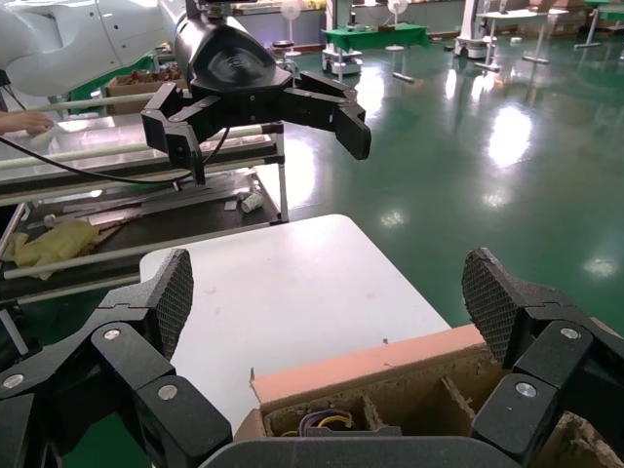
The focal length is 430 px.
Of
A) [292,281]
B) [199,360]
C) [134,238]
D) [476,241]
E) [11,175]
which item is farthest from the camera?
[476,241]

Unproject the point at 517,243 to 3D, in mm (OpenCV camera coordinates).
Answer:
(1129, 52, 2375)

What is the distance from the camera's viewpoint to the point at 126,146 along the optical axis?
4.621 ft

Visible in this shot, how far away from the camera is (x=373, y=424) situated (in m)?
0.407

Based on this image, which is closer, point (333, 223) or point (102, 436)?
point (333, 223)

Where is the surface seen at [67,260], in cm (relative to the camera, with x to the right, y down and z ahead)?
(-90.3, 9.9, 153.1)

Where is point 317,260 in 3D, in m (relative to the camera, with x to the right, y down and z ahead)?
(0.012, 0.067, 1.060)

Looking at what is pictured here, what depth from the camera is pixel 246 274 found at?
102.6 centimetres

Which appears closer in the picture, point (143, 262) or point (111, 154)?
point (143, 262)

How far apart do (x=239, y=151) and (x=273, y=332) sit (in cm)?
86.6

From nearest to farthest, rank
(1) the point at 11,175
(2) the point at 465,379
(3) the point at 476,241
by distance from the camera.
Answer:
(2) the point at 465,379, (1) the point at 11,175, (3) the point at 476,241

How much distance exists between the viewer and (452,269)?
2210mm

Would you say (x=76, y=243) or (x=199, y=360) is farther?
(x=76, y=243)

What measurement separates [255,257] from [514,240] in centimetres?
182.9

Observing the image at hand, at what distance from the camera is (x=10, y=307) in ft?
5.183

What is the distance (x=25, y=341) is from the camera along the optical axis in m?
1.746

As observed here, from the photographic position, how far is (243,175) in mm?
2331

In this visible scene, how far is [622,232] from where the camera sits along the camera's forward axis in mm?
2407

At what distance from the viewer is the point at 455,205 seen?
8.940ft

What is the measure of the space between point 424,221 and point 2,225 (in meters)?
2.177

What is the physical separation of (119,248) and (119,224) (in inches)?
8.61

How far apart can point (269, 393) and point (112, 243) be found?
1.585 m

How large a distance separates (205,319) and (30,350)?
4.134 ft
